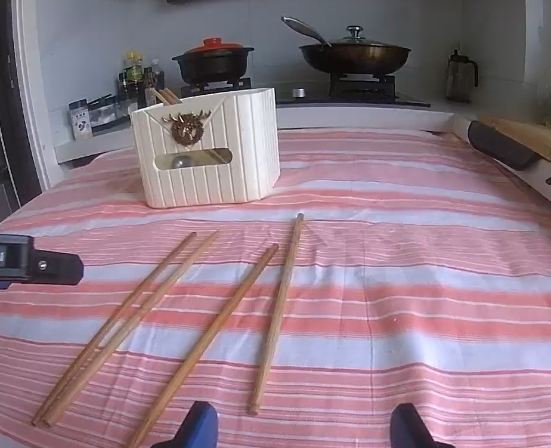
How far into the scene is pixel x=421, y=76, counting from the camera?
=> Looks like 123.8 cm.
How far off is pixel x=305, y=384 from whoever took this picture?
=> About 17.6 cm from the camera.
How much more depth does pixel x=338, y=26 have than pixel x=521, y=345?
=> Something like 103.6 cm.
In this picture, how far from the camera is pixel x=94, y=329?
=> Somewhere near 23.2 cm.
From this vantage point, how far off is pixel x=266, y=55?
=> Roughly 129.6 cm from the viewpoint.
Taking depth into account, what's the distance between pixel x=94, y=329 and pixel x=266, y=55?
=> Roughly 128.7 cm in a straight line.
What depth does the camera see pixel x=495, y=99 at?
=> The depth is 94.1 cm.
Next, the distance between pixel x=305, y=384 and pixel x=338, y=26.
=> The distance is about 134.9 cm.
